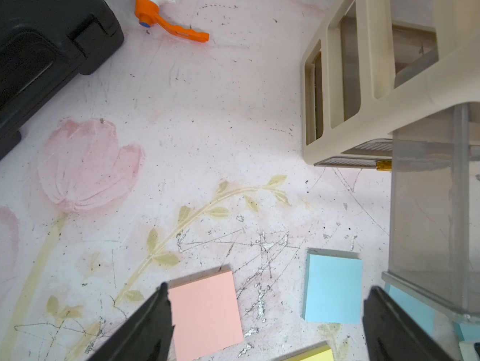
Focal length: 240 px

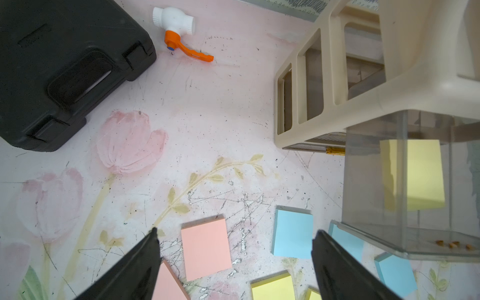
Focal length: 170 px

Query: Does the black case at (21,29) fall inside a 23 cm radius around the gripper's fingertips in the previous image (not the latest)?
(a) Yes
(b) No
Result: b
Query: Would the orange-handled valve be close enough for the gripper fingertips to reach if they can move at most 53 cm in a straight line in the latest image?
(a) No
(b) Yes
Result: b
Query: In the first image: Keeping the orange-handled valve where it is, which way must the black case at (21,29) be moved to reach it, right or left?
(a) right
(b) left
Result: a
